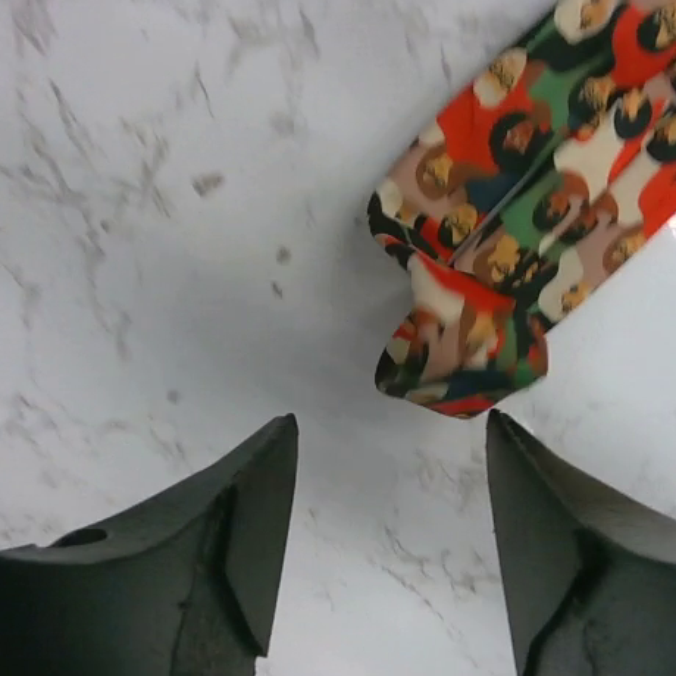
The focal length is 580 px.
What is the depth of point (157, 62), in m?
0.18
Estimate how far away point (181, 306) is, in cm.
19.9
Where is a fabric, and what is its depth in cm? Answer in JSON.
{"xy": [604, 118], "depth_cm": 17.8}
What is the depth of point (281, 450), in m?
0.13
